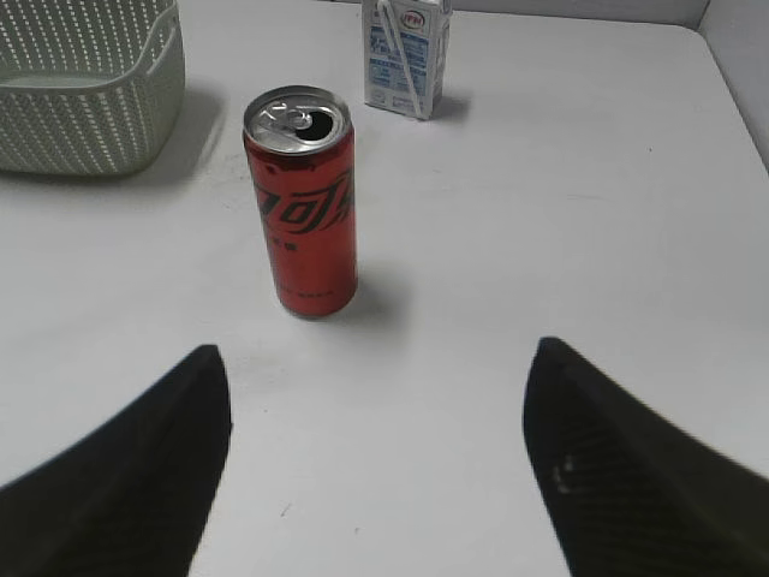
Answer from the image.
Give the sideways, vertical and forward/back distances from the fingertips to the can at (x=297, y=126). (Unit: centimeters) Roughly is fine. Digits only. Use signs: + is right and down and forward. (-4, -2, 18)
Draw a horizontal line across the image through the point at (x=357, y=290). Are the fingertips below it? yes
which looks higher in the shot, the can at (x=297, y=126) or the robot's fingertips the can at (x=297, y=126)
